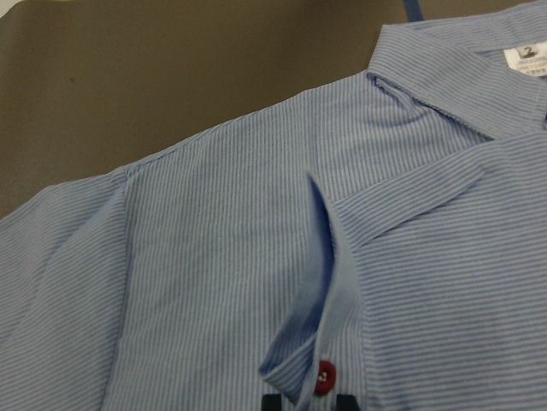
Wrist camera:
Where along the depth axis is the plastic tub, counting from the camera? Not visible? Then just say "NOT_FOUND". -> NOT_FOUND
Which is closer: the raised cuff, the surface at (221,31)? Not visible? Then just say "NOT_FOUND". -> The raised cuff.
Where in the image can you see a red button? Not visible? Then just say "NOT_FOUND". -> (325,375)
